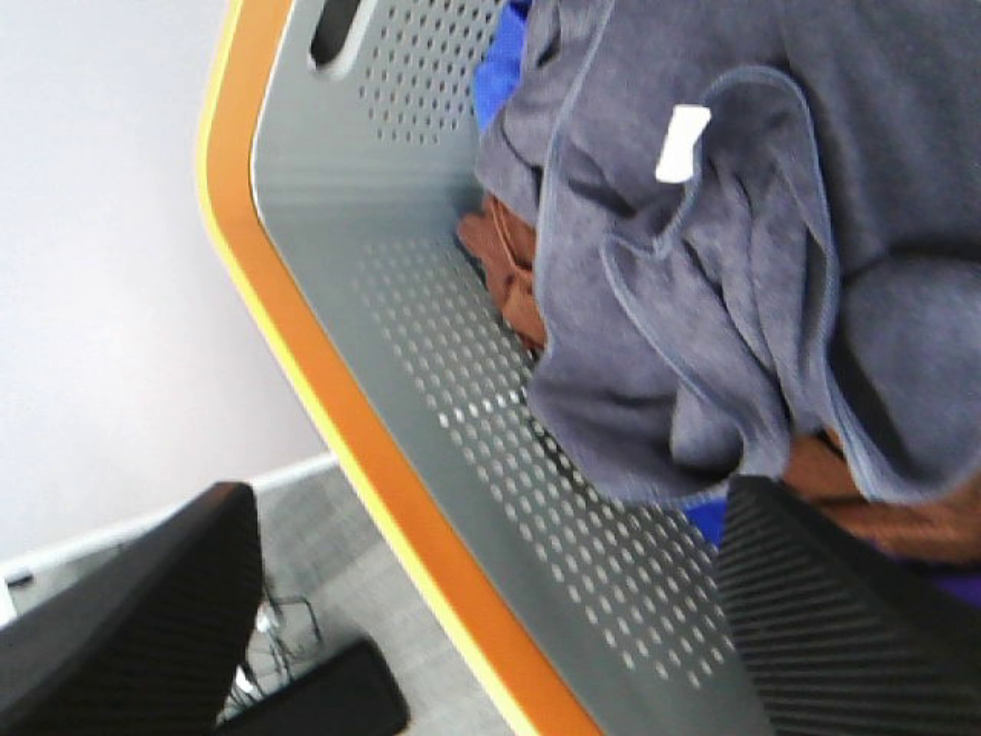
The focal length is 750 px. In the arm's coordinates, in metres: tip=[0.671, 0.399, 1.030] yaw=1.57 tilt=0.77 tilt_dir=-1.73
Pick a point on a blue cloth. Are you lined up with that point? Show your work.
Blue cloth: pixel (498, 72)
Where the gripper would land if lowered vertically: (881, 328)
Gap right in the picture ≈ -0.213 m
Gap up in the picture ≈ 0.096 m
Picture right, in the arm's axes = (cos(yaw), sin(yaw)) = (cos(1.57), sin(1.57)) = (0.001, 1.000)
Picture up, in the arm's axes = (-sin(yaw), cos(yaw)) = (-1.000, 0.001)
Move = gap right * picture right + gap up * picture up = -0.213 * (0.001, 1.000) + 0.096 * (-1.000, 0.001) = (-0.096, -0.213) m
New position = tip + move = (0.671, 0.399) + (-0.096, -0.213) = (0.575, 0.186) m
Length of the move = sqrt((-0.096)^2 + (-0.213)^2) = 0.234 m
Lined up (within 0.02 m)? 0.234 >= 0.02, so no
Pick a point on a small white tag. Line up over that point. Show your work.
Small white tag: pixel (690, 118)
Where the gripper would land if lowered vertically: (881, 328)
Gap right in the picture ≈ -0.061 m
Gap up in the picture ≈ 0.069 m
Picture right, in the arm's axes = (cos(yaw), sin(yaw)) = (cos(1.57), sin(1.57)) = (0.001, 1.000)
Picture up, in the arm's axes = (-sin(yaw), cos(yaw)) = (-1.000, 0.001)
Move = gap right * picture right + gap up * picture up = -0.061 * (0.001, 1.000) + 0.069 * (-1.000, 0.001) = (-0.069, -0.061) m
New position = tip + move = (0.671, 0.399) + (-0.069, -0.061) = (0.602, 0.338) m
Length of the move = sqrt((-0.069)^2 + (-0.061)^2) = 0.092 m
Lined up already (within 0.02 m)? 0.092 >= 0.02, so no
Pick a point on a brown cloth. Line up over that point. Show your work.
Brown cloth: pixel (941, 529)
Where the gripper would land if lowered vertically: (881, 328)
Gap right in the picture ≈ 0.027 m
Gap up in the picture ≈ -0.072 m
Picture right, in the arm's axes = (cos(yaw), sin(yaw)) = (cos(1.57), sin(1.57)) = (0.001, 1.000)
Picture up, in the arm's axes = (-sin(yaw), cos(yaw)) = (-1.000, 0.001)
Move = gap right * picture right + gap up * picture up = 0.027 * (0.001, 1.000) + (-0.072) * (-1.000, 0.001) = (0.072, 0.027) m
New position = tip + move = (0.671, 0.399) + (0.072, 0.027) = (0.743, 0.426) m
Length of the move = sqrt(0.072^2 + 0.027^2) = 0.077 m
Lined up already (within 0.02 m)? 0.077 >= 0.02, so no
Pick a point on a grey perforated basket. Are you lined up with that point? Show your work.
Grey perforated basket: pixel (365, 138)
Where the gripper would land if lowered vertically: (881, 328)
Gap right in the picture ≈ -0.255 m
Gap up in the picture ≈ 0.060 m
Picture right, in the arm's axes = (cos(yaw), sin(yaw)) = (cos(1.57), sin(1.57)) = (0.001, 1.000)
Picture up, in the arm's axes = (-sin(yaw), cos(yaw)) = (-1.000, 0.001)
Move = gap right * picture right + gap up * picture up = -0.255 * (0.001, 1.000) + 0.060 * (-1.000, 0.001) = (-0.060, -0.255) m
New position = tip + move = (0.671, 0.399) + (-0.060, -0.255) = (0.611, 0.144) m
Length of the move = sqrt((-0.060)^2 + (-0.255)^2) = 0.262 m
Lined up (within 0.02 m)? 0.262 >= 0.02, so no
